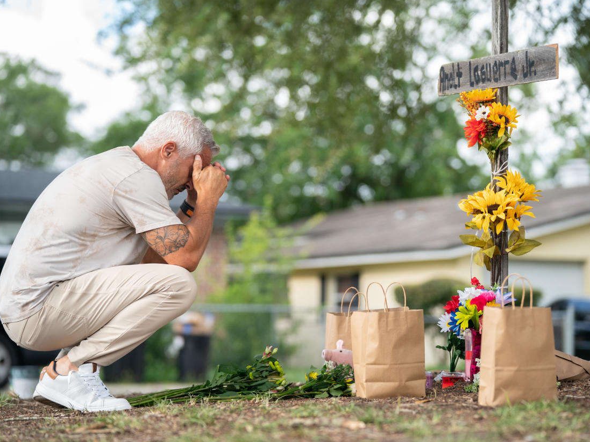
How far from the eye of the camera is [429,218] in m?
20.3

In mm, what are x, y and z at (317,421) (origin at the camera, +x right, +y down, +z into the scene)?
(102, 907, 3128)

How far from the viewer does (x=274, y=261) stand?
16820 millimetres

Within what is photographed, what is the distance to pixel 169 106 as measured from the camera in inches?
1235

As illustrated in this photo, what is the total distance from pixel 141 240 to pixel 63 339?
0.73m

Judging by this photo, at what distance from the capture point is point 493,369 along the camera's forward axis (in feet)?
10.8

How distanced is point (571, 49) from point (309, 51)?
3857mm

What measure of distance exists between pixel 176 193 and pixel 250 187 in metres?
25.5

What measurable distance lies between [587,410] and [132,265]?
8.22 feet

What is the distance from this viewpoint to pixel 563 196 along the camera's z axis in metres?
18.9

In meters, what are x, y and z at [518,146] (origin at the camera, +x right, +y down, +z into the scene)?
(9.89, -3.31, 30.63)

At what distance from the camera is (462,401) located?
11.7 ft

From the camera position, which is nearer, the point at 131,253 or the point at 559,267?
the point at 131,253

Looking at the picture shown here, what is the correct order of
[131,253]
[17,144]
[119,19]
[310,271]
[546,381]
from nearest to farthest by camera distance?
[546,381] < [131,253] < [119,19] < [310,271] < [17,144]

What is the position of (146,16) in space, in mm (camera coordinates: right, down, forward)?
(-2093, -2882, 9814)

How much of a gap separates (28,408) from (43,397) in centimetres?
40

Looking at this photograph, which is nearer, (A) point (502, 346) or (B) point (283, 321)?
(A) point (502, 346)

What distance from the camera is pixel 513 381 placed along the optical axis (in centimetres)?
329

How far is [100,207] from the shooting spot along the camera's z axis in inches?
153

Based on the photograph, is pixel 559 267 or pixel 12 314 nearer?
pixel 12 314

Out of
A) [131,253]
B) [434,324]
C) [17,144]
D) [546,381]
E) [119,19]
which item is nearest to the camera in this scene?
[546,381]

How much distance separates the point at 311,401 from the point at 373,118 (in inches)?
313

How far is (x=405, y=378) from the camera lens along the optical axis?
373 cm
